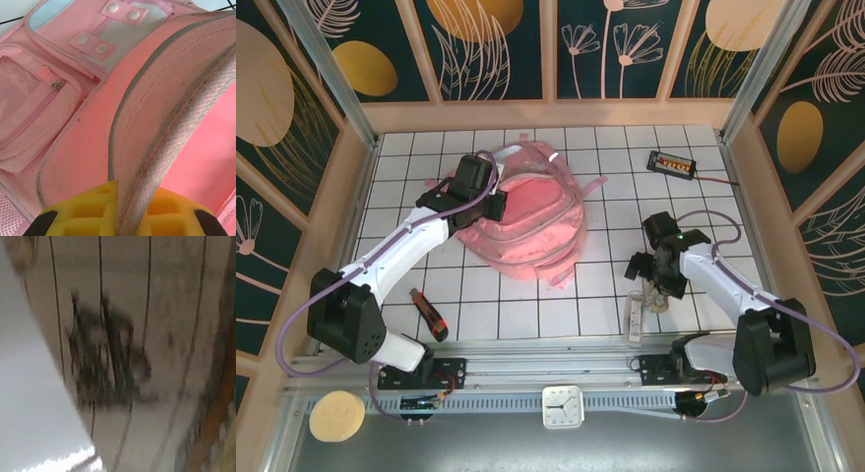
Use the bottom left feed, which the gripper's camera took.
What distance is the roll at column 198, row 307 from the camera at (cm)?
8.7 centimeters

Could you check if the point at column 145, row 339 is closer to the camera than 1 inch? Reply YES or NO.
NO

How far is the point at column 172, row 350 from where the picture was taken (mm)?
88 millimeters

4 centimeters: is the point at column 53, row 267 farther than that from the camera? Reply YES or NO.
YES

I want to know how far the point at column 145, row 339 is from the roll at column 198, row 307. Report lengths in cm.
1.1 centimeters

